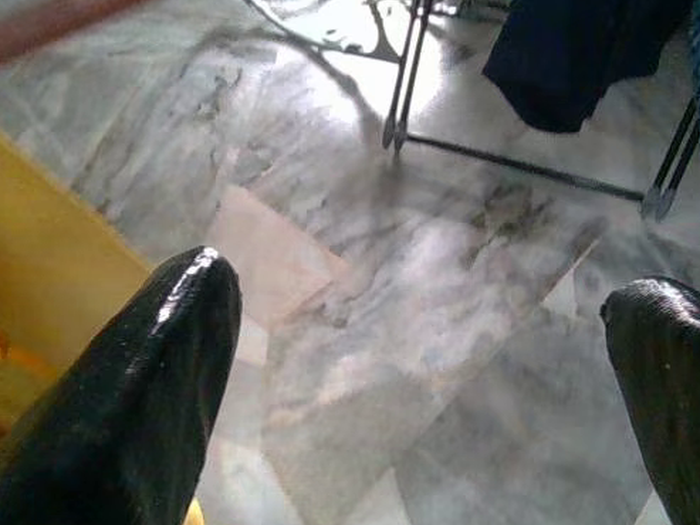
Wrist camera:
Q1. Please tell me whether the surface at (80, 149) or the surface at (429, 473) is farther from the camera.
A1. The surface at (80, 149) is more distant.

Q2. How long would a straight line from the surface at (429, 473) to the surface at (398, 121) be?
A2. Somewhere around 72.2 cm.

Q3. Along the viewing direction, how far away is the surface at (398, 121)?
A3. About 120.2 cm.

